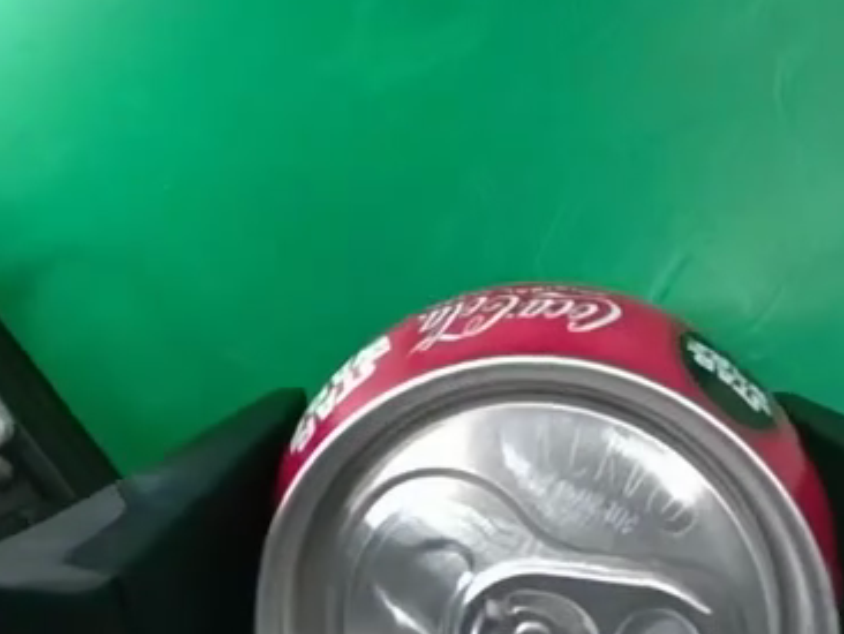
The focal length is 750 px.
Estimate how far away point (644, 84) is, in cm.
18.5
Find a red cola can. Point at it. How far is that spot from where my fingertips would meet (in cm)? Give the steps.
Where the fingertips would meet: pixel (534, 422), depth ≈ 11.0 cm
Red cola can: pixel (547, 540), depth ≈ 7.6 cm
Ahead = object depth − fingertip depth = 7.6 − 11.0 = -3.4 cm
Right of the fingertips ≈ -0.2 cm
Down from the fingertips ≈ 0.6 cm
Distance = √(ahead² + right² + down²) = √((-3.4)² + (-0.2)² + 0.6²) = 3.5 cm
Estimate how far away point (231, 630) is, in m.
0.08
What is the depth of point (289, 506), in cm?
8.0
